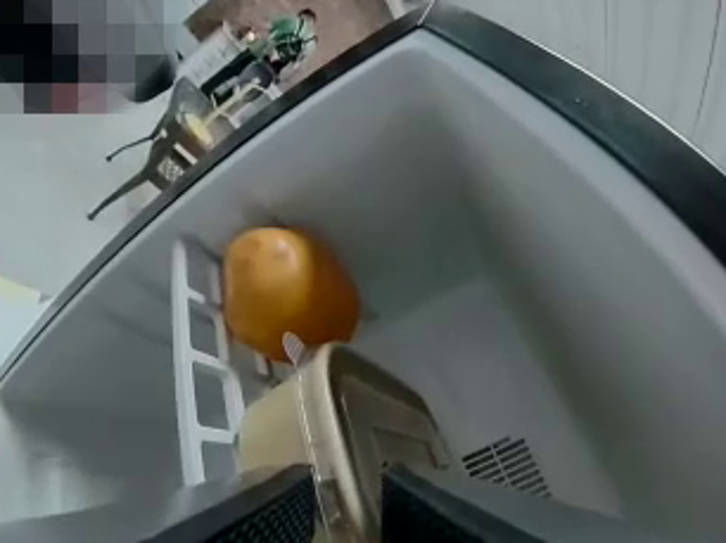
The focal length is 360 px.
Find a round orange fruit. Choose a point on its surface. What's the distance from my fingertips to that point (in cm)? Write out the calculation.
Where the fingertips would meet: at (326, 456), depth ≈ 10.7 cm
Round orange fruit: at (288, 290), depth ≈ 16.1 cm
Ahead = object depth - fingertip depth = 16.1 - 10.7 = 5.4 cm
Right of the fingertips ≈ -2.1 cm
Down from the fingertips ≈ -5.2 cm
Straight-line distance = √(ahead² + right² + down²) = √(5.4² + (-2.1)² + (-5.2)²) = 7.8 cm
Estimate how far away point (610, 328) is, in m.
0.107
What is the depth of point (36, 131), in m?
1.342
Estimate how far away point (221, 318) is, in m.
0.173
